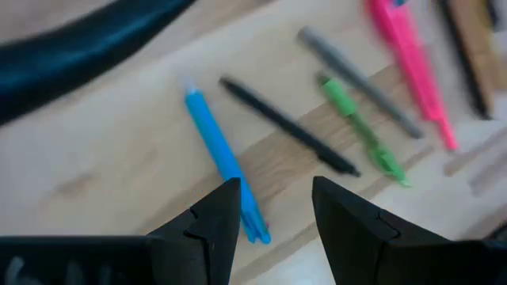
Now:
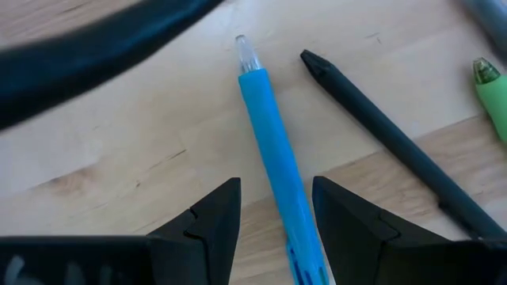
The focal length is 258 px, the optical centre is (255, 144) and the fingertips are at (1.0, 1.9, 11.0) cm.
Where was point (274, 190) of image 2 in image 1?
[219, 170]
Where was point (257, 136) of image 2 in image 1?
[202, 134]
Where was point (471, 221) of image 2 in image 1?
[339, 164]
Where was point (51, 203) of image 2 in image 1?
[58, 204]
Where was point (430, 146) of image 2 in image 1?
[306, 121]
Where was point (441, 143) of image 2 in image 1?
[312, 119]
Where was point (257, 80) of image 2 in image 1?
[196, 99]
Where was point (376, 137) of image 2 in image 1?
[273, 122]
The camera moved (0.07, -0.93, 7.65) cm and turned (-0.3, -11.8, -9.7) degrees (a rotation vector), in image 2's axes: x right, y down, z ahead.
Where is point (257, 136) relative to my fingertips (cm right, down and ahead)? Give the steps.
Same point in image 1: (202, 134)
Lens distortion: small
With the camera's turn undone = (202, 134) rotated by (0.3, 11.8, 9.7) degrees = (258, 129)
Parallax in y = 129 − 136 = -7 px, too small to triangulate
Depth ≈ 11.7 cm
Right of the camera = (x − centre x) × depth ÷ focal length = (257 − 255) × 11.7 ÷ 258 = 0.1 cm
Down from the camera = (y − centre y) × depth ÷ focal length = (136 − 144) × 11.7 ÷ 258 = -0.4 cm
From the fingertips = (right, down, depth) − fingertips = (0.1, -0.4, 11.7) − (1.0, 1.9, 11.0) = (-0.9, -2.3, 0.7) cm
Would the fingertips close on that exact spot? no
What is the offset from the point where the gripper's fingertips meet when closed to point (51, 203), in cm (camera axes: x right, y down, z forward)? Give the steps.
Same point in image 1: (58, 204)
Lens distortion: small
With the camera's turn undone = (58, 204) rotated by (0.3, 11.8, 9.7) degrees = (126, 170)
Parallax in x = 126 − 51 = 75 px
Pixels from centre = 126 − 255 = -129 px
Depth = (focal length × move right − pixels from centre × move ahead) ÷ parallax = (258 × 0.07 − (-129) × 7.65) ÷ 75 = (18.06 − (-986.85)) ÷ 75 = 1004.91 ÷ 75 = 13.4 cm
Right of the camera ≈ -10.8 cm
Down from the camera ≈ 3.1 cm
From the fingertips = (right, down, depth) − fingertips = (-10.8, 3.1, 13.4) − (1.0, 1.9, 11.0) = (-11.8, 1.2, 2.4) cm
Would the fingertips close on that exact spot? no
